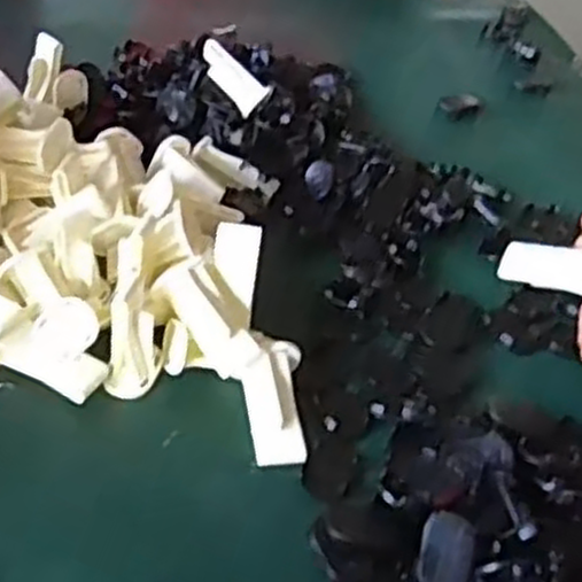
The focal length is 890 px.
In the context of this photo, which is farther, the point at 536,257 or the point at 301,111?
the point at 301,111

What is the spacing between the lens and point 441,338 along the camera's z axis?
66.6 cm

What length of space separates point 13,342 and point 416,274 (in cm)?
31.0

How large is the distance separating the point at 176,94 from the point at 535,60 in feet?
1.467

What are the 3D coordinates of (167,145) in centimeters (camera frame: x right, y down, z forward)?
(-10.5, -12.4, 74.6)

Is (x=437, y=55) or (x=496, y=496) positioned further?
(x=437, y=55)

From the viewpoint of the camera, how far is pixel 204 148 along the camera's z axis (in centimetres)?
76.6

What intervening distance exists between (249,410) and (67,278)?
0.161 metres

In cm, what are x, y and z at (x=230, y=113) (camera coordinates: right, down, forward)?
(-5.6, -16.4, 81.4)

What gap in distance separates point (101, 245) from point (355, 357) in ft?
0.662

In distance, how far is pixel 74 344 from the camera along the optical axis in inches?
22.26

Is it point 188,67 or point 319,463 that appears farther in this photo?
point 188,67

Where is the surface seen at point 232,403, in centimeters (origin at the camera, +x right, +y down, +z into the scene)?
(-3.9, 7.2, 59.0)

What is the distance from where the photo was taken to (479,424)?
59.0cm

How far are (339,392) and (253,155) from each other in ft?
0.857

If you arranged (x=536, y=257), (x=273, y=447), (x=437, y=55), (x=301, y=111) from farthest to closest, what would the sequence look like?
(x=437, y=55)
(x=301, y=111)
(x=536, y=257)
(x=273, y=447)

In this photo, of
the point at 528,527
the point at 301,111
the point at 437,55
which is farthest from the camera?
the point at 437,55

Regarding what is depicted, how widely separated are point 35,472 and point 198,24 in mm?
721

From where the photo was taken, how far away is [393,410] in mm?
603

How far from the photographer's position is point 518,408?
0.627m

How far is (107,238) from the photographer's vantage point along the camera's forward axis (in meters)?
0.657

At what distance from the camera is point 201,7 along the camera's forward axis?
1118mm

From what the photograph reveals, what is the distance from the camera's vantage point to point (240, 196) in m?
0.751
